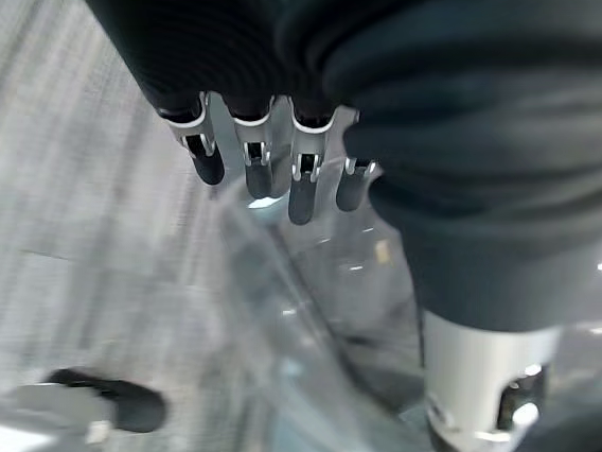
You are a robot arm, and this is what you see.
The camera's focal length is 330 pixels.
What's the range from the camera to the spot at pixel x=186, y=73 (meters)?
I'd say 0.084 m.
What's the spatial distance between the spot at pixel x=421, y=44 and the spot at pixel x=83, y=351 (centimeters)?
roughly 60.3 cm
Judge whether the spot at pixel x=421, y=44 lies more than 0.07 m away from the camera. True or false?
false
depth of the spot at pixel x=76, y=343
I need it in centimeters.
About 48.8 cm.
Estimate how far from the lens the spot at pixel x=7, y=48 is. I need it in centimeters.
I'd say 54.7 cm.
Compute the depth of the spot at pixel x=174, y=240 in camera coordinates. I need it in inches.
It's about 23.1 in away.
